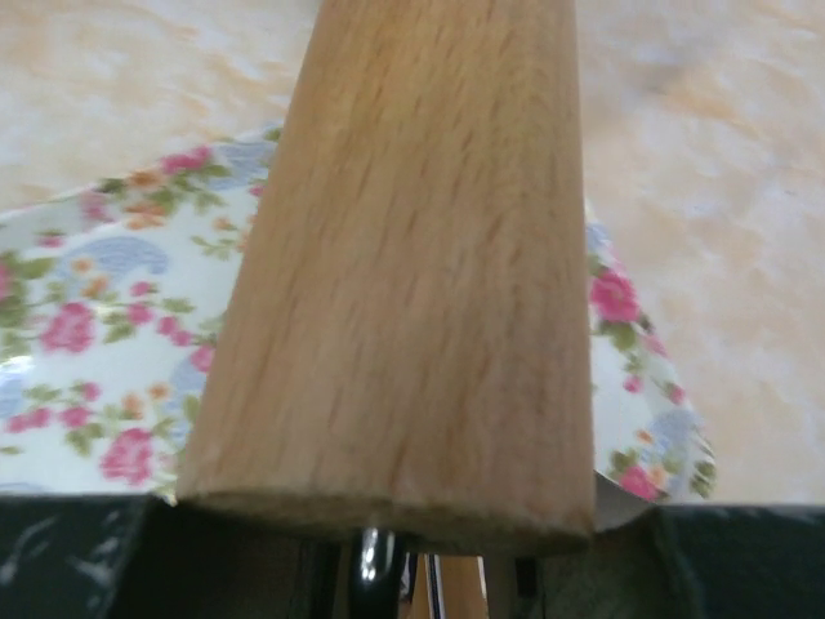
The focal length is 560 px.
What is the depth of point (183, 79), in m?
0.24
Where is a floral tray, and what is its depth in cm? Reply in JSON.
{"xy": [62, 299], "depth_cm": 21.1}
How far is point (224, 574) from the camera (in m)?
0.05
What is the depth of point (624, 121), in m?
0.28
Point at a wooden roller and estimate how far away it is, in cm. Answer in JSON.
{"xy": [396, 412], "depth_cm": 6.1}
